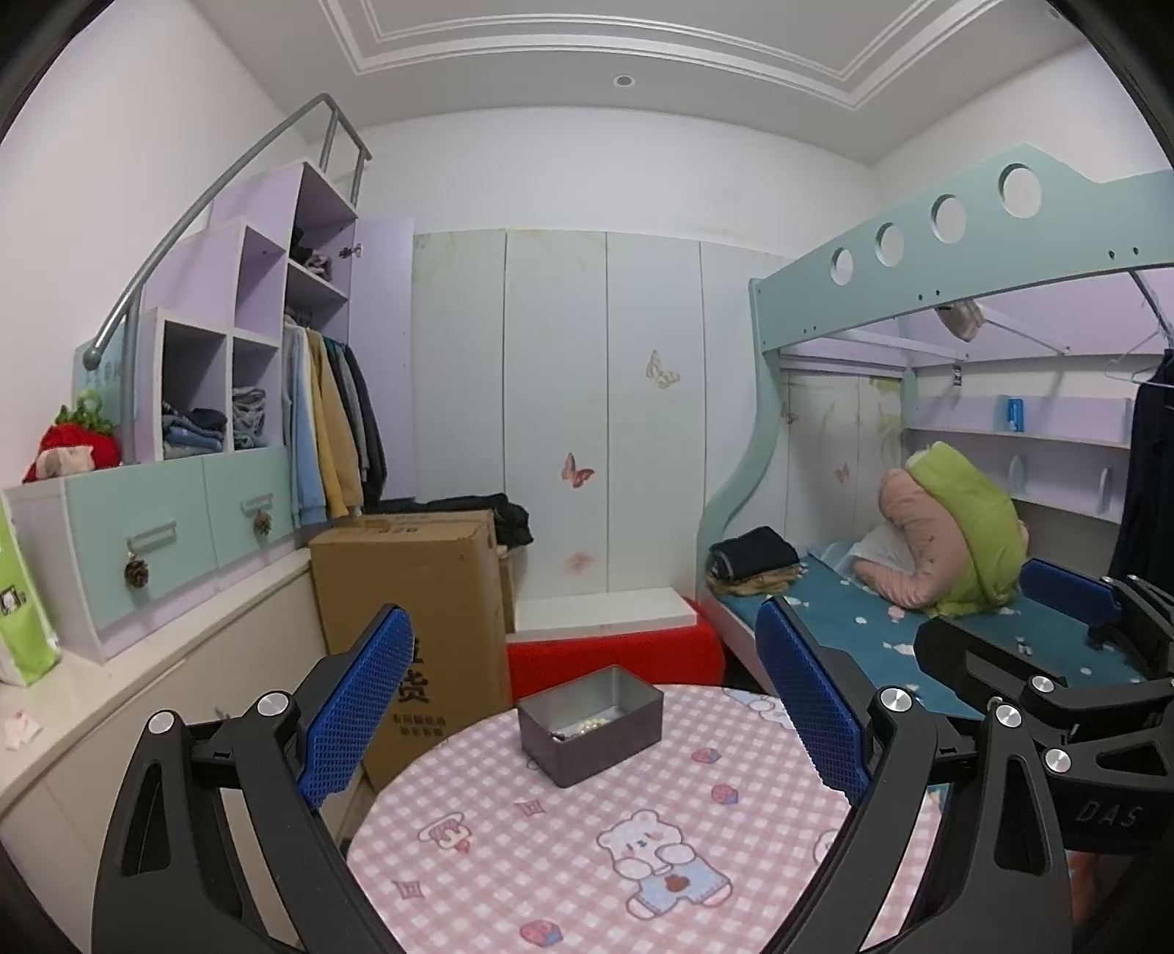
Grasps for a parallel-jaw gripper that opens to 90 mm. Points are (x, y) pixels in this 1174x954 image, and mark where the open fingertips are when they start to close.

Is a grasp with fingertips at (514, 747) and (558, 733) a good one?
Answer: Yes

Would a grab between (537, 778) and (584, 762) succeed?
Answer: No

